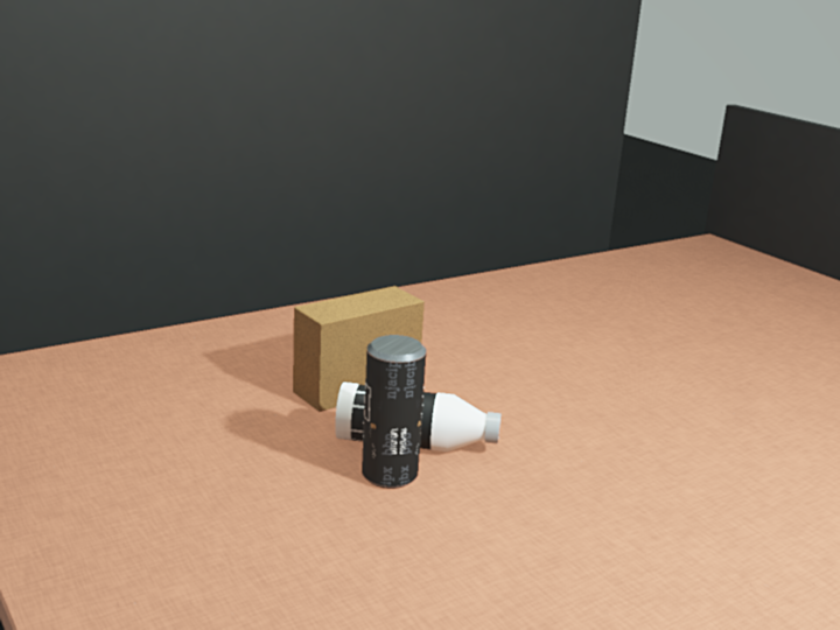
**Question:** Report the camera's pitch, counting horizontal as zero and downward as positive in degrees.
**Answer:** Around 22°.

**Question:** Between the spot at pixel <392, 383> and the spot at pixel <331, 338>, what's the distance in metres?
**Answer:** Around 0.17 m.

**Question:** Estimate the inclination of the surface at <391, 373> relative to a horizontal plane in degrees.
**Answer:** Around 90°.

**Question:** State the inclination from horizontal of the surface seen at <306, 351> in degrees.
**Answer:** Around 90°.

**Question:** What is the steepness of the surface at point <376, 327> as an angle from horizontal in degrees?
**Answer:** Around 90°.

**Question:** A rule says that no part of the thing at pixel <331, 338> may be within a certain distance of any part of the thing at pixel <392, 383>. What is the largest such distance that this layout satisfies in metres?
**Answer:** Around 0.12 m.

